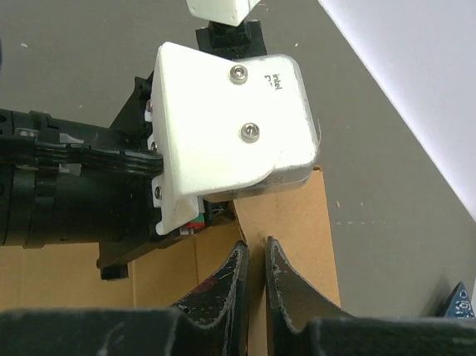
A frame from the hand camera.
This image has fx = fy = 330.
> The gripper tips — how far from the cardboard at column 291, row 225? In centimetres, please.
2.2 cm
